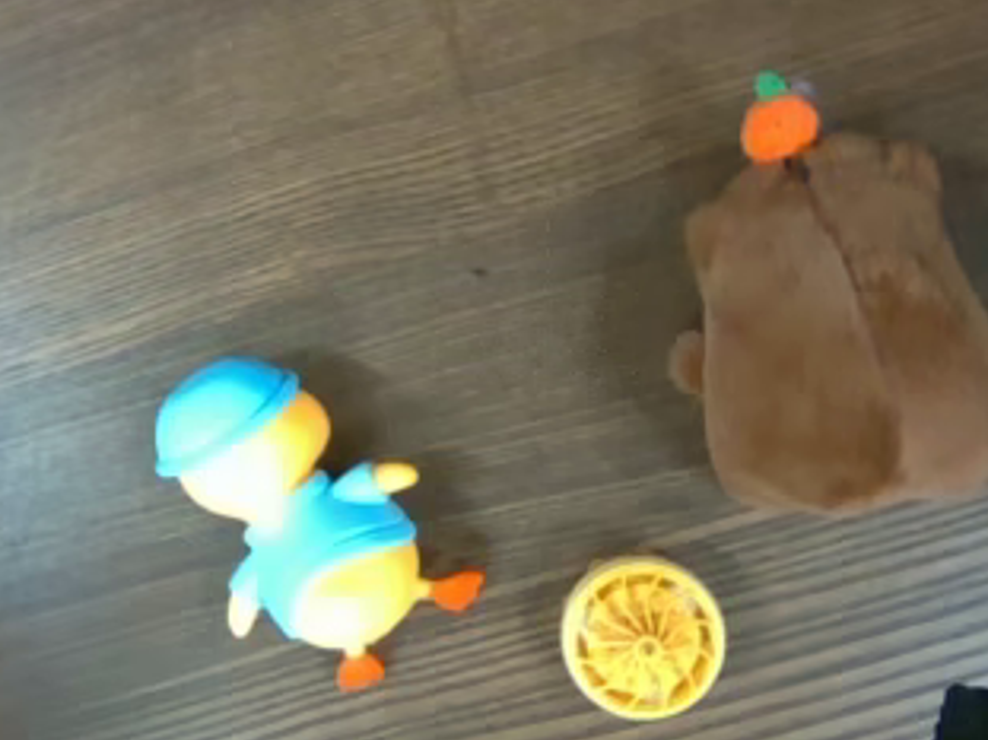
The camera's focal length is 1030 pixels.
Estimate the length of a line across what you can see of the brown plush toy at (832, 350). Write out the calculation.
Real size: about 10.3 cm
Endpoints: (767, 165), (886, 504)
Size in pixels = sqrt((886 - 767)^2 + (504 - 165)^2) = 359 px
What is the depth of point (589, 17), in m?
0.361
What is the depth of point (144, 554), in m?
0.369
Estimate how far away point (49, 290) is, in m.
0.377
